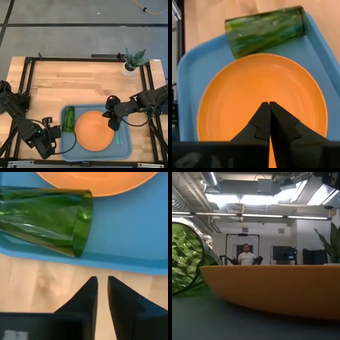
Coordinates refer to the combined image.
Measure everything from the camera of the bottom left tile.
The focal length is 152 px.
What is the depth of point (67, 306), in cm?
6.4
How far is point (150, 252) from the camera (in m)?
0.254
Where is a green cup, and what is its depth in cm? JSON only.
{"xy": [29, 216], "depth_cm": 19.2}
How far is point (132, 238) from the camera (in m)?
0.256
